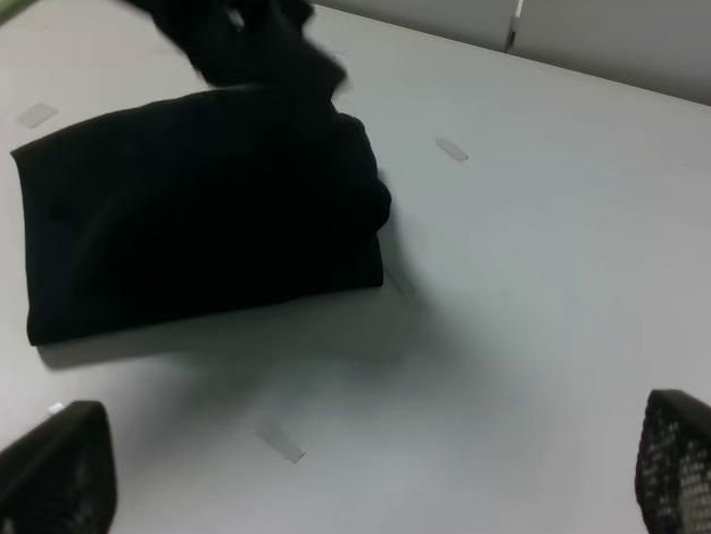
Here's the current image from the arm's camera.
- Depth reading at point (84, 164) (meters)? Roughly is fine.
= 0.46
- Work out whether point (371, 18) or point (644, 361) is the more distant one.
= point (371, 18)
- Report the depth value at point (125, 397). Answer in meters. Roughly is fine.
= 0.41
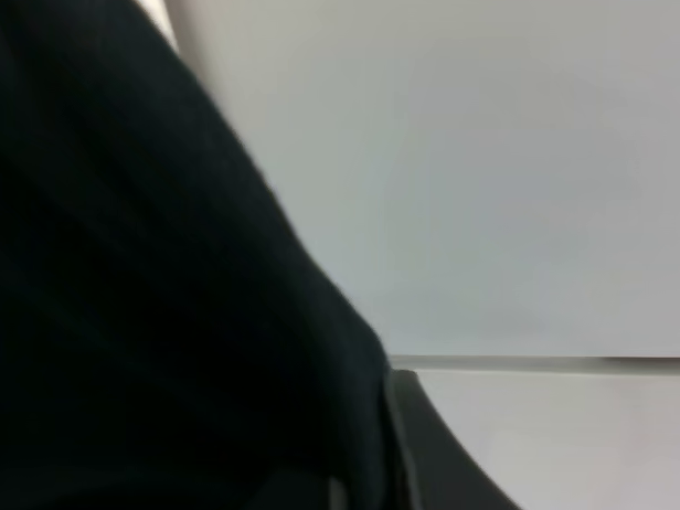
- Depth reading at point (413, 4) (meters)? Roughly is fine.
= 0.26
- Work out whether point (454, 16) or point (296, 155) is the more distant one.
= point (296, 155)
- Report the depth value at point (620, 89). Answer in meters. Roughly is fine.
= 0.23
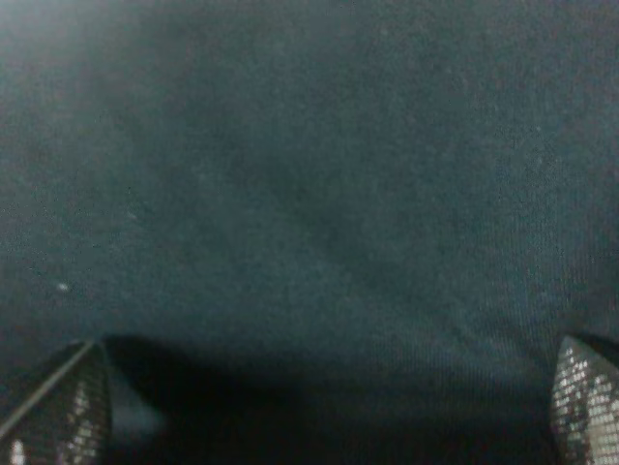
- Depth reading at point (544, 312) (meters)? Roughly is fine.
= 0.13
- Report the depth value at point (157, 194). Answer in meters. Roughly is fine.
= 0.14
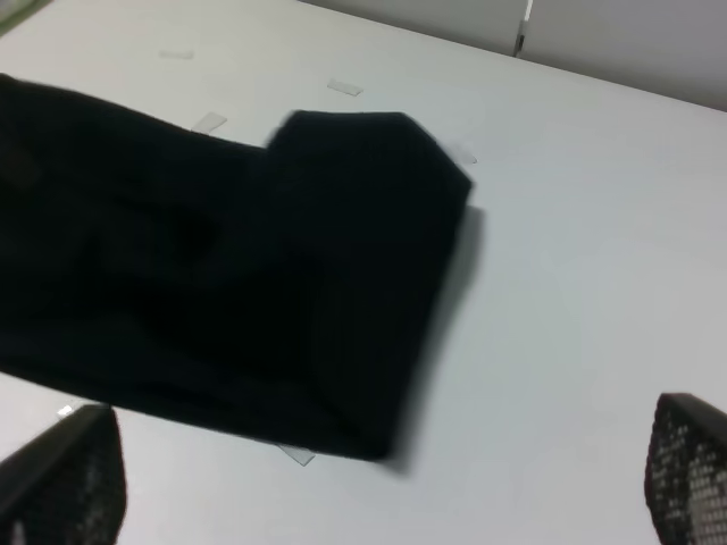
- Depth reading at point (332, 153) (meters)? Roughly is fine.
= 0.52
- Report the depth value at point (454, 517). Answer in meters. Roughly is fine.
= 0.37
